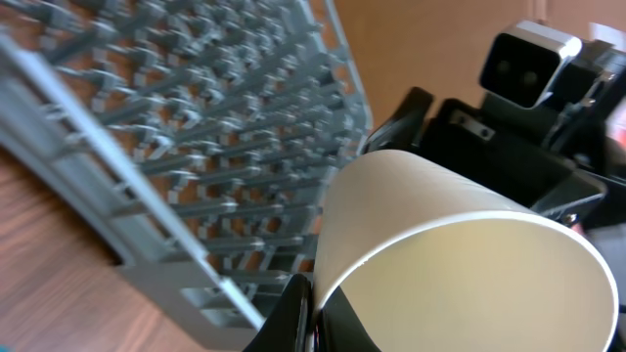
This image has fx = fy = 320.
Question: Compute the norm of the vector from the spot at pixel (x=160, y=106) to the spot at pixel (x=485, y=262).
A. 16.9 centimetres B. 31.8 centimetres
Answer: B

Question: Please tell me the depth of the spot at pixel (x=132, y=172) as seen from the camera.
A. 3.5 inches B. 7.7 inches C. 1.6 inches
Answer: B

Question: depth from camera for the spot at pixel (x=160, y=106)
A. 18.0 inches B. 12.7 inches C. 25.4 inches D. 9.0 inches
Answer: B

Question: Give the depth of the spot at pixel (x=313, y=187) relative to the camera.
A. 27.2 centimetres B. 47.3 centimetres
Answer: B

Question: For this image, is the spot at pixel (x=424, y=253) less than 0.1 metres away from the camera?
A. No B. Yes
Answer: A

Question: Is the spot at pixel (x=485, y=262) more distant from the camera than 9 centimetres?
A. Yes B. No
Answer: A

